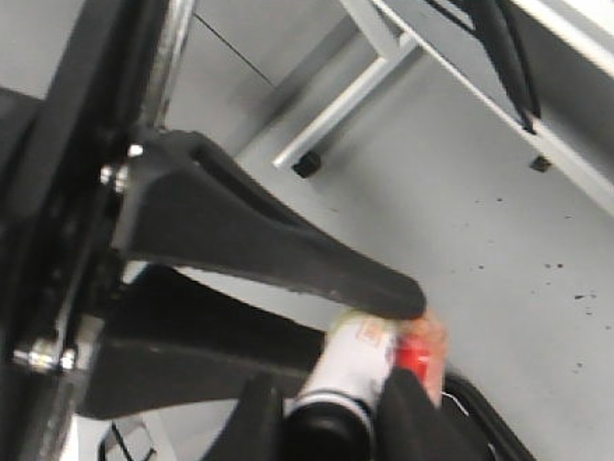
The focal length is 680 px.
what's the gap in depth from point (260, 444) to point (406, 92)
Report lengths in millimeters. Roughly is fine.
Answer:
1210 millimetres
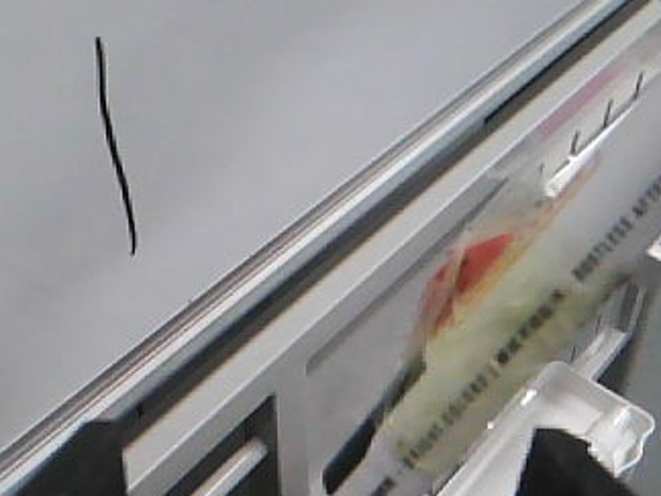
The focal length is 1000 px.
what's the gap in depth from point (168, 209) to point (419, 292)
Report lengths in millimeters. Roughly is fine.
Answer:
198 millimetres
